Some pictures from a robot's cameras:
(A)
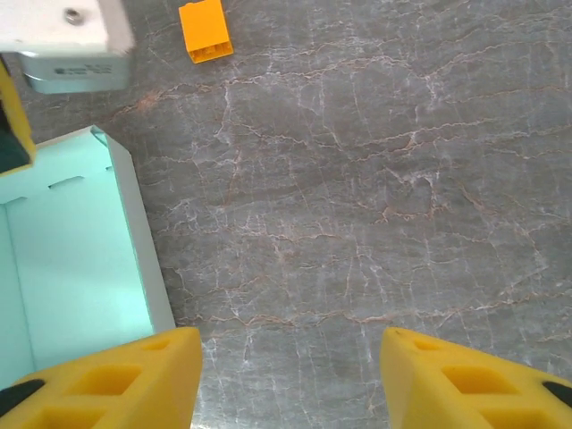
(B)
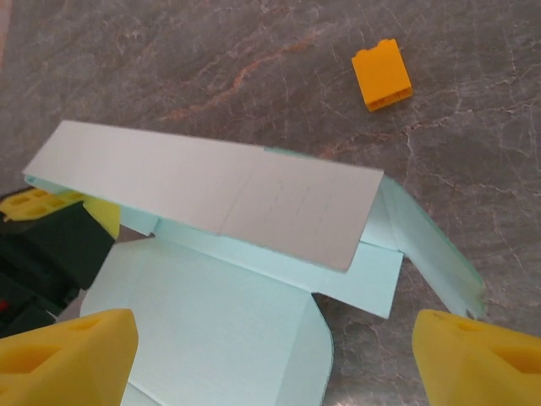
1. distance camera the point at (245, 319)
The photo places the point at (245, 319) at a depth of 21.5 centimetres.
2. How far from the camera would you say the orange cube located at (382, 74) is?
Measured from the camera, the orange cube located at (382, 74) is 22.8 centimetres away.
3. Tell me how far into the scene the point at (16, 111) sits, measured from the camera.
From the viewpoint of this photo, the point at (16, 111) is 47.3 centimetres away.
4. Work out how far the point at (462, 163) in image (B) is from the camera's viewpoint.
The scene depth at the point at (462, 163) in image (B) is 21.4 centimetres.
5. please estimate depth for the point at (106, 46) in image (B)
The distance between the lens and the point at (106, 46) in image (B) is 39.5 centimetres.
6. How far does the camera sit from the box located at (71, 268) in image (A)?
The camera sees the box located at (71, 268) in image (A) at a depth of 24.3 centimetres.
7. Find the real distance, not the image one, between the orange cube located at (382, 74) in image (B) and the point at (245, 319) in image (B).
A string stretched from the orange cube located at (382, 74) in image (B) to the point at (245, 319) in image (B) would measure 19.0 centimetres.
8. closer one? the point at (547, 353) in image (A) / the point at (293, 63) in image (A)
Weighing the point at (547, 353) in image (A) against the point at (293, 63) in image (A) for camera distance, the nearer is the point at (547, 353) in image (A).
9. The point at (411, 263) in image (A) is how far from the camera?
Seen from the camera, the point at (411, 263) in image (A) lies at a depth of 22.8 centimetres.
